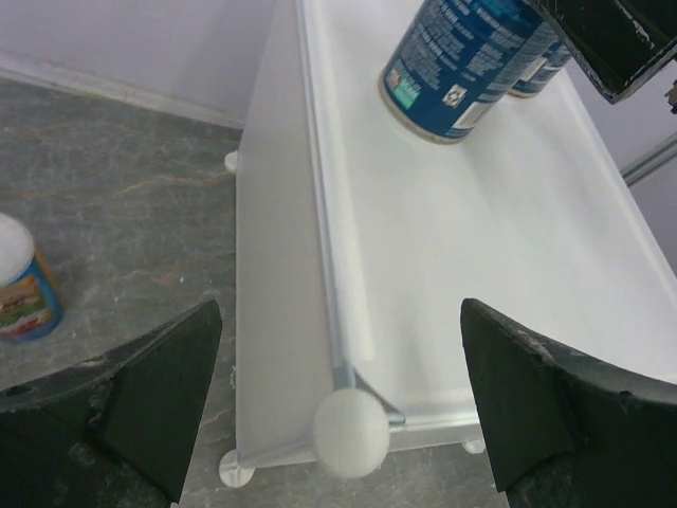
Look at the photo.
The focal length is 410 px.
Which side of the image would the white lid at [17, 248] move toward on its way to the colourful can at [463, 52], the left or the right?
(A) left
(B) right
(B) right
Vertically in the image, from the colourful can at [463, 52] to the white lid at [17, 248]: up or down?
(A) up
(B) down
(B) down
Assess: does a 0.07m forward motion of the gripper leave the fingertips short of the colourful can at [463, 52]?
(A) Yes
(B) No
(A) Yes
